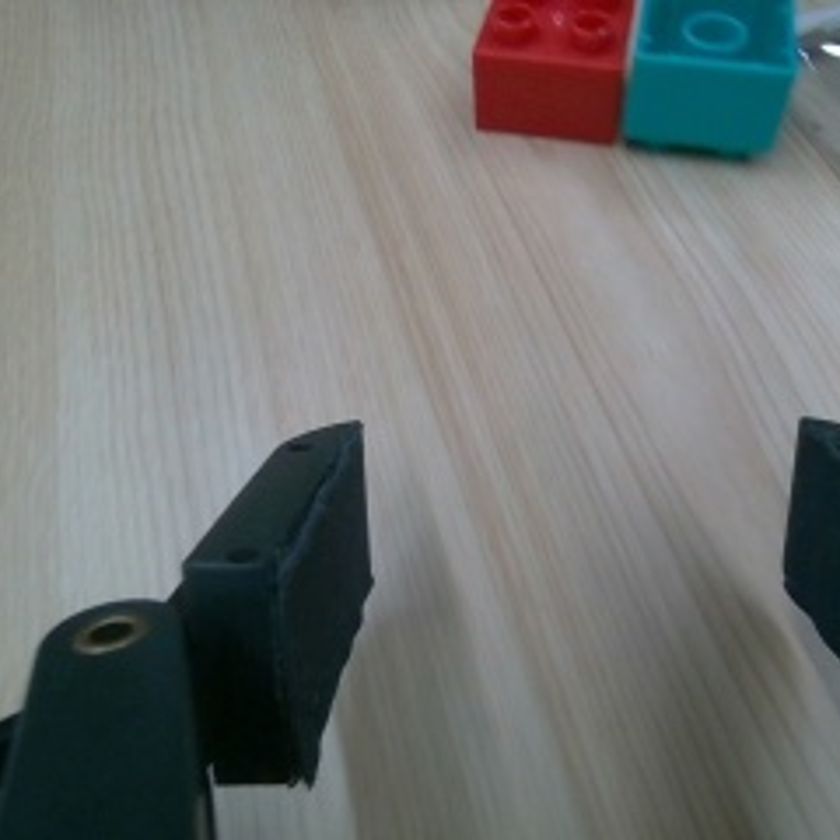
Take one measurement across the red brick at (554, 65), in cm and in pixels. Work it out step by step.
Real size ~ 3.2 cm
Edges: (473, 56), (626, 73)
Apparent size = sqrt((626 - 473)**2 + (73 - 56)**2) = 154 px
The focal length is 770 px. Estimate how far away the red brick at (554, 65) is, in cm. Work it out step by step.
Depth = focal length * real size / apparent size = 770 * 3.2 / 154 = 16.0 cm
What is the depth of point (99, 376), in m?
0.134
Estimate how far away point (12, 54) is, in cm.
18.7
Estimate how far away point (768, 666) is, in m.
0.107
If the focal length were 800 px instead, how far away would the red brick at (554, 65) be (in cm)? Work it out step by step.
Depth = focal length * real size / apparent size = 800 * 3.2 / 154 = 16.6 cm
